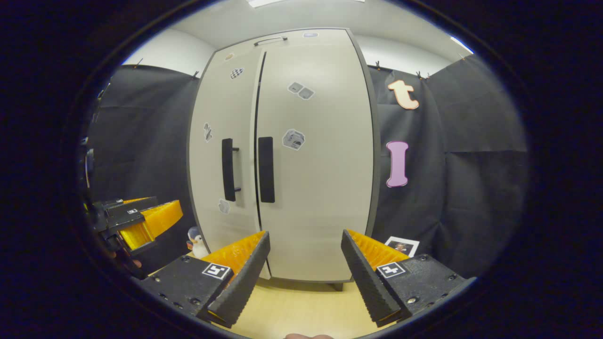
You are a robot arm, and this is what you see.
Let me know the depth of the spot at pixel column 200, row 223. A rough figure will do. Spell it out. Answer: thirty-seven centimetres
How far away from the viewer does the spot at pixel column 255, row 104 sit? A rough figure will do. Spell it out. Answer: twenty-eight centimetres
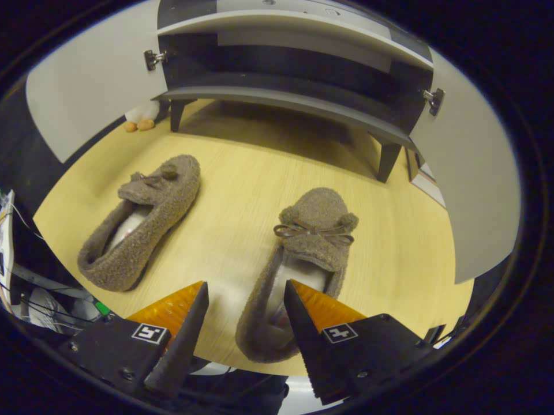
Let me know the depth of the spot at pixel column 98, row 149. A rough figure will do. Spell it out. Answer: thirty centimetres
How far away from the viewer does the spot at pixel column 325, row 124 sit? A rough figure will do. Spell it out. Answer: forty-five centimetres
